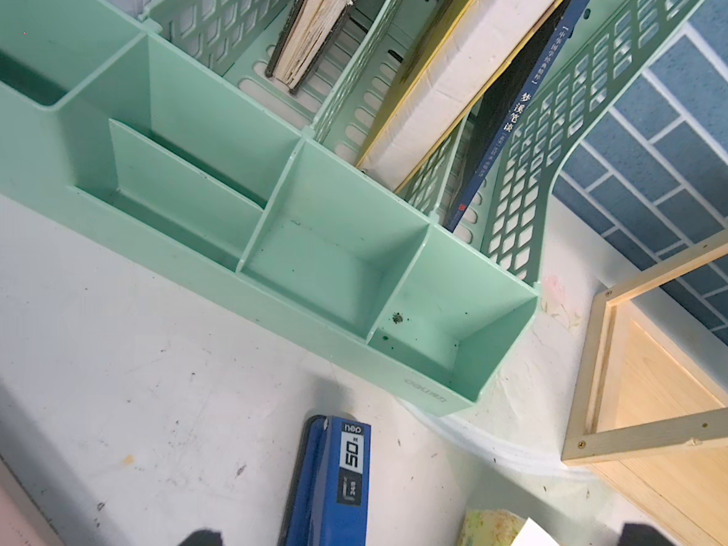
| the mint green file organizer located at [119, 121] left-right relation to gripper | left |
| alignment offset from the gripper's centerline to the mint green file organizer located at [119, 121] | 5.9 in to the left, 2.7 in up |
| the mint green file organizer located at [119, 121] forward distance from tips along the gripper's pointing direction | 6.2 in |
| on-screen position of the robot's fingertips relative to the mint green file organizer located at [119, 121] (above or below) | below |
